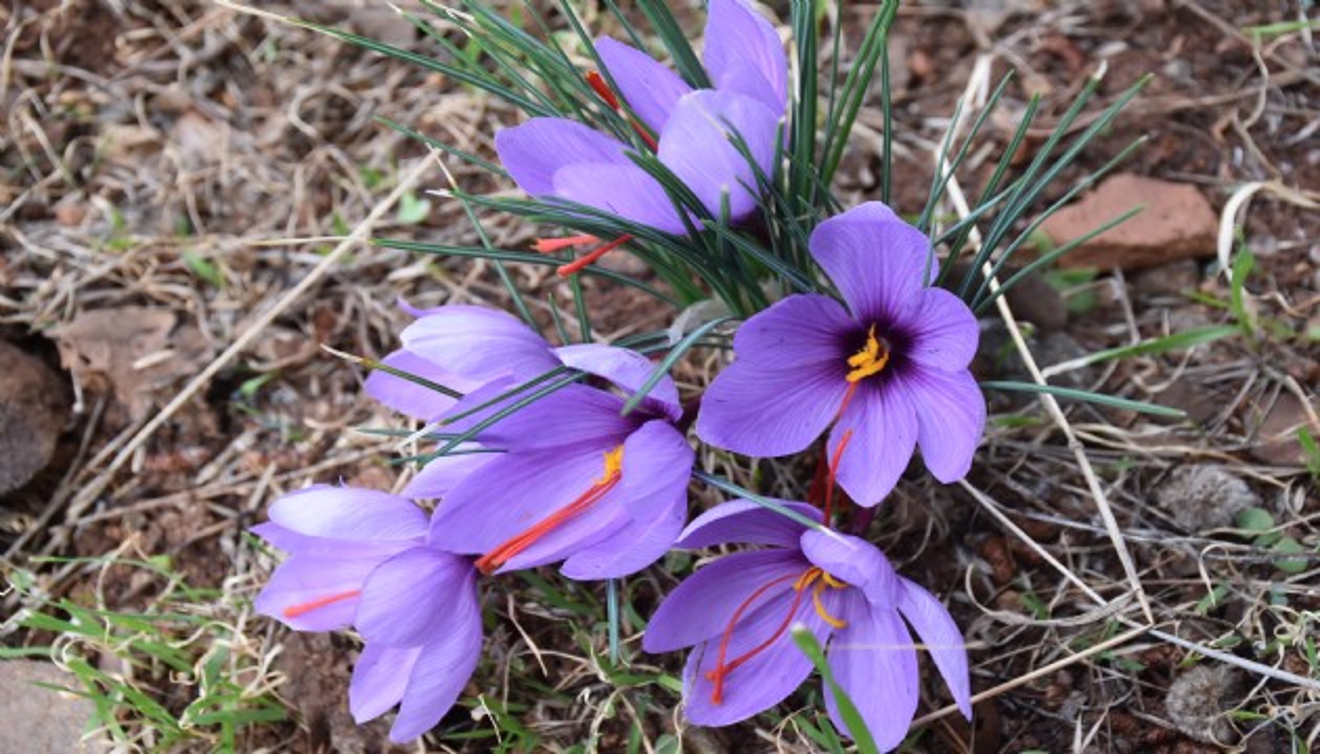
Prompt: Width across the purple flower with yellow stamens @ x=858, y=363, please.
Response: About 2 in.

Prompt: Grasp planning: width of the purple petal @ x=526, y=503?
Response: It measures about 1 in.

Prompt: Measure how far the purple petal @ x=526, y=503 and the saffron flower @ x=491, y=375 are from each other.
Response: It's about 1 in.

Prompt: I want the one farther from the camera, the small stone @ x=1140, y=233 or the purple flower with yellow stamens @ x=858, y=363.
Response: The small stone is deeper.

